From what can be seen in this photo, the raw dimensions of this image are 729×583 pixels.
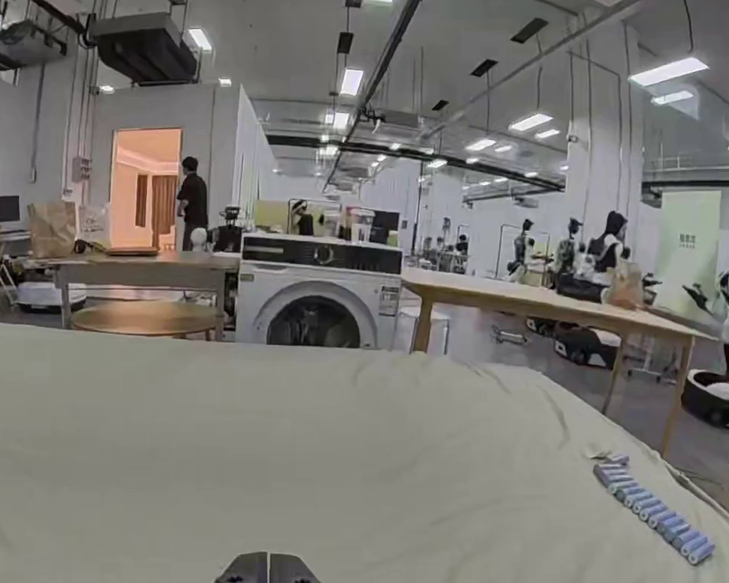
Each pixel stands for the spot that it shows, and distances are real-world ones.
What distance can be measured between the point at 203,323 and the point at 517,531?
1629mm

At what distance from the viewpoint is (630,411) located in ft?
9.10

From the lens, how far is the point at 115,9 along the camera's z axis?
15.795ft

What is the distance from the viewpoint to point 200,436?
54.6 cm

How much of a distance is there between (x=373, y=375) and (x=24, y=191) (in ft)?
20.73

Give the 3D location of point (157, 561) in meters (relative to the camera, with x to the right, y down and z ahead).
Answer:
(-0.179, 0.241, 0.295)

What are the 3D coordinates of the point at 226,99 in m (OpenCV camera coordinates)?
(-1.922, -2.988, 5.907)

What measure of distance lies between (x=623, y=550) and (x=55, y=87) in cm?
715.0

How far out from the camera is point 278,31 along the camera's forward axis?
7.55 meters

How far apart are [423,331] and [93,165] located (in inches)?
243.75

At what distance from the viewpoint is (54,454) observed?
1.346 feet

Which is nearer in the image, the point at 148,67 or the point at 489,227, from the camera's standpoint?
the point at 148,67

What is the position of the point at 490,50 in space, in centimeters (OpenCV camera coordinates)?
(276.9, -495.0, 786.0)

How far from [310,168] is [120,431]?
8.01 metres

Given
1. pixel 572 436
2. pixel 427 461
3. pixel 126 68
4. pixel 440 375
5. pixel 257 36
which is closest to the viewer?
pixel 427 461

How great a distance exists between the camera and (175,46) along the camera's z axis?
4803 millimetres

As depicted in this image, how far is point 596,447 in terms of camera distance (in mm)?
709

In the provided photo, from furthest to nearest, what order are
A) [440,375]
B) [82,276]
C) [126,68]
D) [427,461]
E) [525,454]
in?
[126,68]
[82,276]
[440,375]
[525,454]
[427,461]

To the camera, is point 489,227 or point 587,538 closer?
point 587,538

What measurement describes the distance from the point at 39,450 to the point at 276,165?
8.09 meters

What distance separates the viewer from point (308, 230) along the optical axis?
20.680 feet

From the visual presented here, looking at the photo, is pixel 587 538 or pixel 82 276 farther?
pixel 82 276

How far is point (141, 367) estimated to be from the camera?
0.78 m
